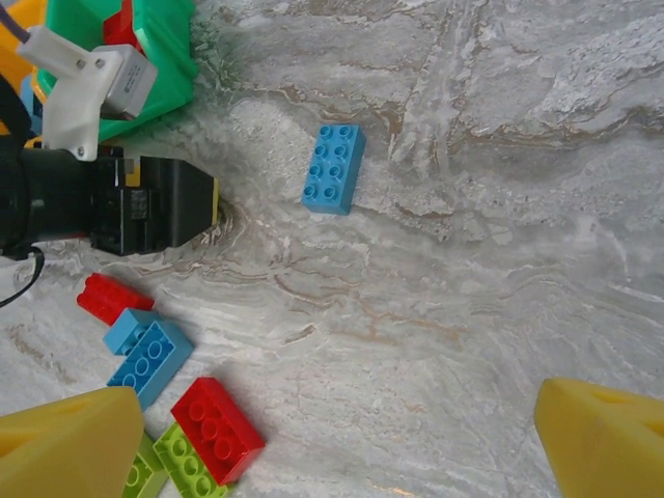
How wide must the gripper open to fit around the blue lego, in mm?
Just about 37 mm.
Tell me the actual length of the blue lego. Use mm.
66 mm.
